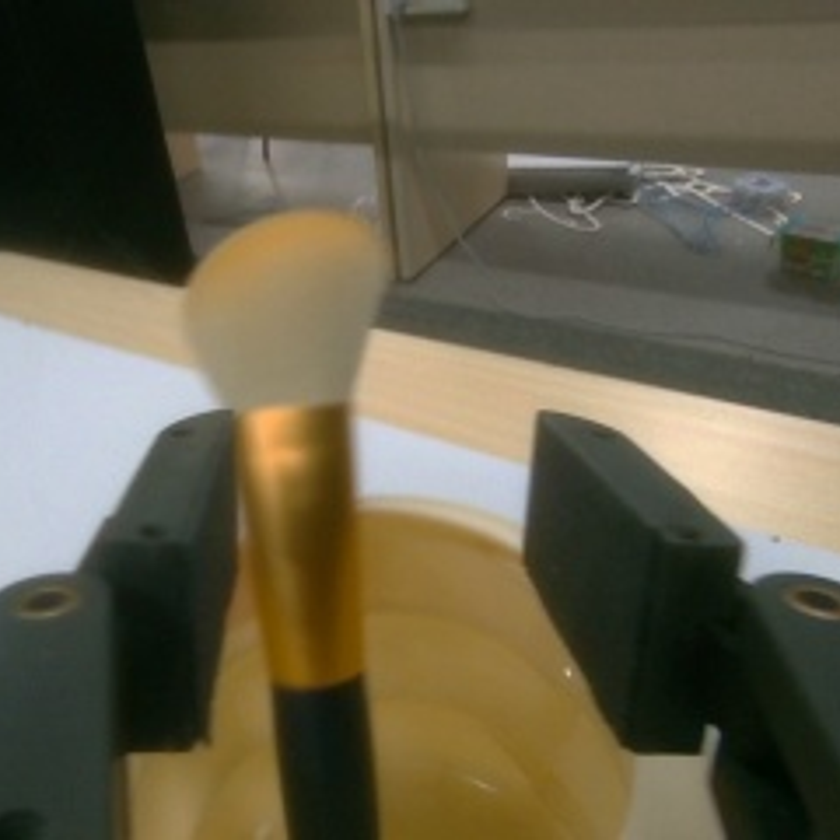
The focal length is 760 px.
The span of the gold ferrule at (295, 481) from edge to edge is 1.4 centimetres.
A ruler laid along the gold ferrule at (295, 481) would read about 3.7 centimetres.
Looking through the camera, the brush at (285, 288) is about 9.5 centimetres away.
